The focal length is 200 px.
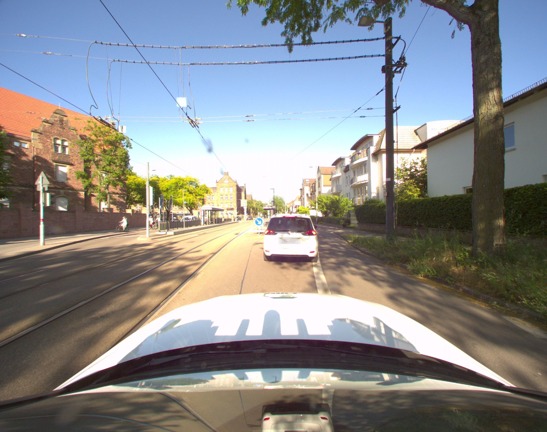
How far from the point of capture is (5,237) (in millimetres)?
14106

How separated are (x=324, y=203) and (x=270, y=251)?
24842mm

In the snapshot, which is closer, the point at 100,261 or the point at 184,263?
the point at 184,263

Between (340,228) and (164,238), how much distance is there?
1709 centimetres

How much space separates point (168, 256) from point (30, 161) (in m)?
37.0

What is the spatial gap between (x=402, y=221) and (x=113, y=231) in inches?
1109

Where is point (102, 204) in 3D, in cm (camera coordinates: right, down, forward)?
(-3051, -172, 3571)

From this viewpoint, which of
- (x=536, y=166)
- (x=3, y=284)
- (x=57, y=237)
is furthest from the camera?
(x=57, y=237)

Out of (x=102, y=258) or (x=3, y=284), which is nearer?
(x=3, y=284)

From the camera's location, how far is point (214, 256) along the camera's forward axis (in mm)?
7877

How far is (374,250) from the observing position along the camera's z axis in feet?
26.8

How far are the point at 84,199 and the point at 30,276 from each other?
37.1m

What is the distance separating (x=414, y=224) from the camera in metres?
11.6

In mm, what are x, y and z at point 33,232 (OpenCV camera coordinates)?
(-19145, 1350, 16059)

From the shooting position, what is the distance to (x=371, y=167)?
24695 mm

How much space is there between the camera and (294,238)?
6.40 meters

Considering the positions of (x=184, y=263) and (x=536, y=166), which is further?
(x=536, y=166)

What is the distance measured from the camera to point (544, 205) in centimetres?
609

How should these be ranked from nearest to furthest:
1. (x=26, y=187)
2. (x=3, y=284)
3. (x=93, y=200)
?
(x=3, y=284)
(x=26, y=187)
(x=93, y=200)

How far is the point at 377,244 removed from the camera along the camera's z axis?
8343 mm

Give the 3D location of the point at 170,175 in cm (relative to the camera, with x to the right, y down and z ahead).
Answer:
(-3040, -1116, 5847)

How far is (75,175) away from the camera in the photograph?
2894 cm

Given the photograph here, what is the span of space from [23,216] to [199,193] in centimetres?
4161
